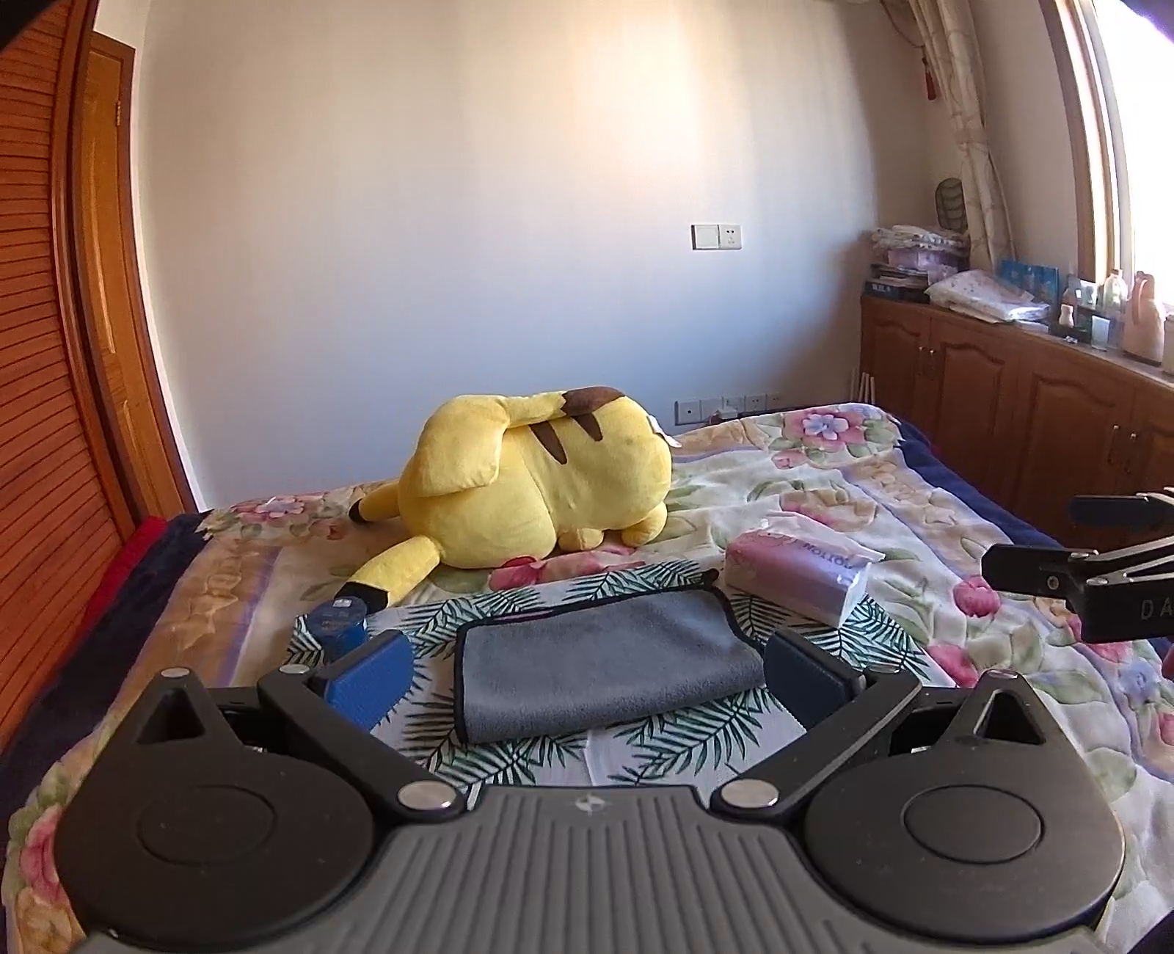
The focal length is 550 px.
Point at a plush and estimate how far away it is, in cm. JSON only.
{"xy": [535, 478], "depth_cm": 71.8}
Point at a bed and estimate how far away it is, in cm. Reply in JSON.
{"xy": [918, 500], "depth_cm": 80.0}
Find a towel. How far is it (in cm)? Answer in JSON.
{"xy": [606, 661], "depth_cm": 51.2}
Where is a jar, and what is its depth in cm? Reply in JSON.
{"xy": [337, 624], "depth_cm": 49.6}
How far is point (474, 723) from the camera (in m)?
0.427
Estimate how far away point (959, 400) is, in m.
1.343
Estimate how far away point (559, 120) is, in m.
1.337
